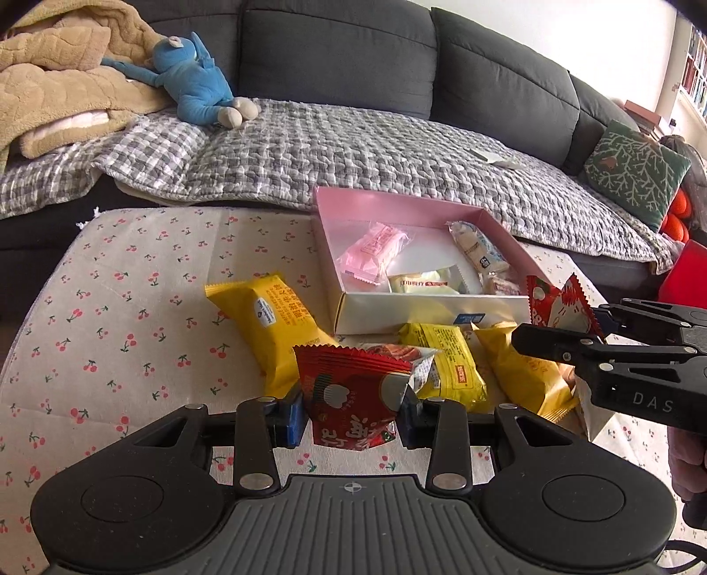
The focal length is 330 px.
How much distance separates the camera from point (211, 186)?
1.270ft

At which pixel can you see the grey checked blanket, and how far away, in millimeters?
[375,150], 490 millimeters

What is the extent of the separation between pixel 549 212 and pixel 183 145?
65.5 centimetres

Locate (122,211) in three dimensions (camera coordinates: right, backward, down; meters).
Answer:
(-0.313, -0.352, -0.128)

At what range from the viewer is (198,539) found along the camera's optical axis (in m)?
0.042

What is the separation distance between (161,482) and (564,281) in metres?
0.541

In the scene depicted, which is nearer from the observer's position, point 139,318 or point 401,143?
point 139,318

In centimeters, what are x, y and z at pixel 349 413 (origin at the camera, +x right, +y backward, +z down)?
(-0.2, -12.1, 4.1)

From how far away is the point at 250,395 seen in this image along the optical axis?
226 mm

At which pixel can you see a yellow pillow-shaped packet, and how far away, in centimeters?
(269, 323), 22.6 centimeters

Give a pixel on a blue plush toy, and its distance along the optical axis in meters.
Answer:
(195,75), 0.508 meters

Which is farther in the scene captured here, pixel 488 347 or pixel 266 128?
pixel 266 128

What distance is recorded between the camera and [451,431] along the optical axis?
81 mm

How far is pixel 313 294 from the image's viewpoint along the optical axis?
1.043 feet

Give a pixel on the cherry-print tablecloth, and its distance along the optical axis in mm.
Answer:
[111, 317], 240 mm

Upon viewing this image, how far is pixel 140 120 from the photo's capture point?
0.427 metres

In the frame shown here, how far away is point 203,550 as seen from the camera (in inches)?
1.56

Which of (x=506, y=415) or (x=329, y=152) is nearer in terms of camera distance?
(x=506, y=415)

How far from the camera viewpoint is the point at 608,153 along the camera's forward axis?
0.854 meters

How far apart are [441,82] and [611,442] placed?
101.2 centimetres

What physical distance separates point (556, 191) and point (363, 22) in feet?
2.288
